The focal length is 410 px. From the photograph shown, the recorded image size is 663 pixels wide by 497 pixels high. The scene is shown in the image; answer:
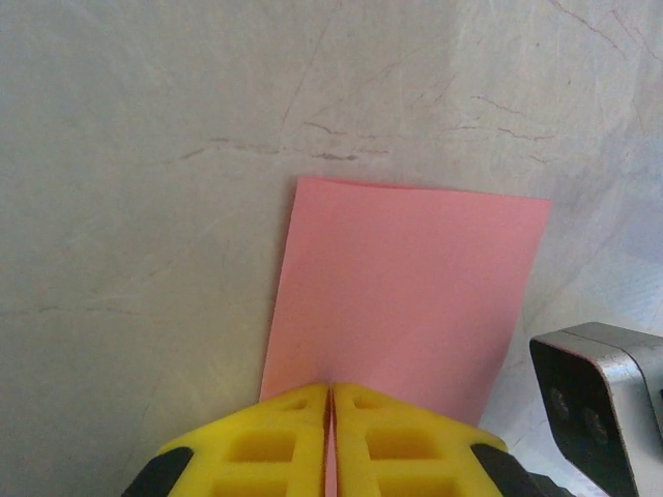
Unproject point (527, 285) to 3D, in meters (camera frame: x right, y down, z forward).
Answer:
(0.069, 0.012, 0.138)

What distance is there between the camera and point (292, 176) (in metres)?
0.07

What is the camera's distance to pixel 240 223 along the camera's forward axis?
0.07 metres

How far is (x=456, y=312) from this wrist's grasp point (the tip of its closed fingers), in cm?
4.5

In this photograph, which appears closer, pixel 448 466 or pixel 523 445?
pixel 448 466

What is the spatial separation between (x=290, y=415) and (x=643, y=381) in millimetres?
90

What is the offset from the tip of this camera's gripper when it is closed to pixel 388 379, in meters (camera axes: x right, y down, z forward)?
(0.016, -0.002, 0.012)

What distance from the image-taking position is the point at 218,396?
75 millimetres

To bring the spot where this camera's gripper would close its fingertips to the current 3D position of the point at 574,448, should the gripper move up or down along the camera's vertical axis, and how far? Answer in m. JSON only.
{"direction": "down", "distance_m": 0.028}

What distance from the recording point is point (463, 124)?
9.1cm

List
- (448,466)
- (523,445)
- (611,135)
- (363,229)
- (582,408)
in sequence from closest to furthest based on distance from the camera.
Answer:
(448,466), (363,229), (582,408), (611,135), (523,445)

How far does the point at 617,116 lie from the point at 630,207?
0.06 metres

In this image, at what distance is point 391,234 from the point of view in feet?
0.29

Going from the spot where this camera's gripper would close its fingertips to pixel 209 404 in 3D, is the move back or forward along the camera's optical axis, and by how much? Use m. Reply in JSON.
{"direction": "back", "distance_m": 0.018}

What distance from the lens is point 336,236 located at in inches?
3.09

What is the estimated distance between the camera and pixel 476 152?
0.318 feet

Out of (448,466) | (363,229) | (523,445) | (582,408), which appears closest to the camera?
(448,466)

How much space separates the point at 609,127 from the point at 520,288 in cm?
6.3

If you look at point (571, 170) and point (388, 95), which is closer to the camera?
point (388, 95)

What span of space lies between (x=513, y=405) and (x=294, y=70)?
0.531ft

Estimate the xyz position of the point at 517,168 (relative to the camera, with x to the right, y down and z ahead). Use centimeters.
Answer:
(5.2, -2.2, 11.0)

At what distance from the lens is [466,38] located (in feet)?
0.27

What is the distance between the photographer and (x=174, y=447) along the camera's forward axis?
0.209 ft

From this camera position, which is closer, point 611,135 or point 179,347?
point 179,347

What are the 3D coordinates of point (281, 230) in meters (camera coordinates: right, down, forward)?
(-0.008, -0.003, 0.071)

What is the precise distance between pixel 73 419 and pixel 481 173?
97mm
